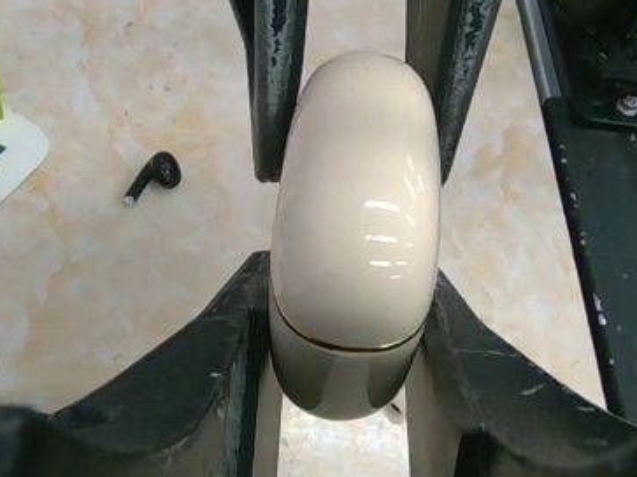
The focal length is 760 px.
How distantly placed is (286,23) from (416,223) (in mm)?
40

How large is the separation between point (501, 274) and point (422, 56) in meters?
0.27

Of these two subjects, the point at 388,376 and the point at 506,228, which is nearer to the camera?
the point at 388,376

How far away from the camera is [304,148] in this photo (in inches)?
4.23

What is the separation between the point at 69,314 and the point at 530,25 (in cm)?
34.4

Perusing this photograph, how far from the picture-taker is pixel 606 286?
0.39 metres

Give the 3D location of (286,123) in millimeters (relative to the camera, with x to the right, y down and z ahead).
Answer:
(-5, -19, 125)

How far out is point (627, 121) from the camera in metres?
0.45

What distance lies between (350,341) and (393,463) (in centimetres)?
24.0

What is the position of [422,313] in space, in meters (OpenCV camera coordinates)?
(0.014, 0.010, 0.103)

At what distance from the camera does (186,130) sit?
396 mm

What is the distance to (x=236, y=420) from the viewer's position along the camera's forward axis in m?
0.09

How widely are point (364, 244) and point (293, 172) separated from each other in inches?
0.64

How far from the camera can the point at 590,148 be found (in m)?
0.44

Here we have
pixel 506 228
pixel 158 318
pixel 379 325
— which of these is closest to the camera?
pixel 379 325

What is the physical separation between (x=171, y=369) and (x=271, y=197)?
293 mm

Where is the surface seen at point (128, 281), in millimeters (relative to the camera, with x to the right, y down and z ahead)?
(-84, 19, 345)

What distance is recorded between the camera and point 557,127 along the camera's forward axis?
0.45m

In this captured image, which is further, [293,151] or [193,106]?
[193,106]

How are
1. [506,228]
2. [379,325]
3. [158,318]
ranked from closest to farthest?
[379,325] < [158,318] < [506,228]

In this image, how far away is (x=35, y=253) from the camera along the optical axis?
0.34 meters

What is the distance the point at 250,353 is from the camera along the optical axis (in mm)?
103

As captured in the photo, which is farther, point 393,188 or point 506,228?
point 506,228
